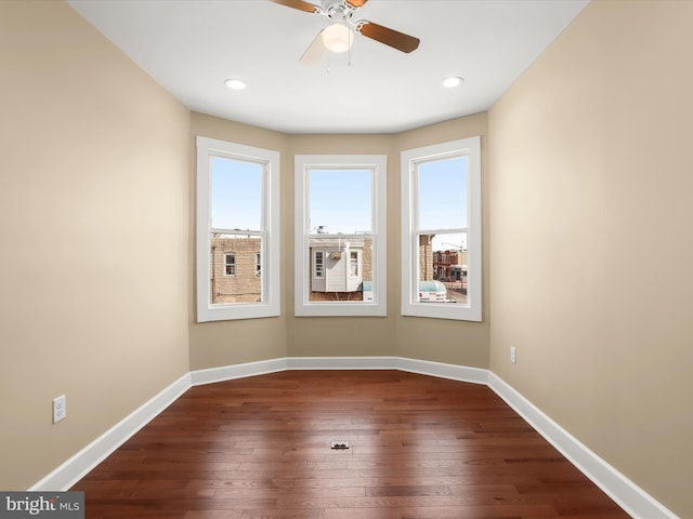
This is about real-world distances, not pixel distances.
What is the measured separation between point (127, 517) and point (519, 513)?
186 centimetres

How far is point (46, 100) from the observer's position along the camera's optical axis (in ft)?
6.51

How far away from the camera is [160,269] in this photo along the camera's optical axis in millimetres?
3170

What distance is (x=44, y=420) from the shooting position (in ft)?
6.46

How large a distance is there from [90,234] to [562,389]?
10.2ft

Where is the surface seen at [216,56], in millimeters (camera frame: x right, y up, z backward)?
(-915, 1424, -2686)

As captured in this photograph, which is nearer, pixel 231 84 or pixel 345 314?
pixel 231 84

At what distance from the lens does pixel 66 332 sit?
2127mm

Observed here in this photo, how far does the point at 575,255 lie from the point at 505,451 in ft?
4.24

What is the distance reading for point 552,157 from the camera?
8.45 feet

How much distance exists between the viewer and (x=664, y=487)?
66.0 inches

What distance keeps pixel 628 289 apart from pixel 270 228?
10.4ft

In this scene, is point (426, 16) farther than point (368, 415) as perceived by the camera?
No

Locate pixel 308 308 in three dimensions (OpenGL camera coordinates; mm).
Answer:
(-426, -546, -4242)

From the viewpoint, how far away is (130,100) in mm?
2740

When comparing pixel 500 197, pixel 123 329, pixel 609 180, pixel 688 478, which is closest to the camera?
pixel 688 478

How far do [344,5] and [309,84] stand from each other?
107 cm

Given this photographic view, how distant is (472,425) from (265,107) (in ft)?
10.5

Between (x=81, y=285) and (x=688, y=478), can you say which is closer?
(x=688, y=478)

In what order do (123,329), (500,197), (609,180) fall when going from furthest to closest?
1. (500,197)
2. (123,329)
3. (609,180)

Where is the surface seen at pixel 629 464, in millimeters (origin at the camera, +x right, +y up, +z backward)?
(1390, -1007, -1879)

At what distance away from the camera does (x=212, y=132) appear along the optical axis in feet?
12.4

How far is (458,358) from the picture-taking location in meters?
3.86
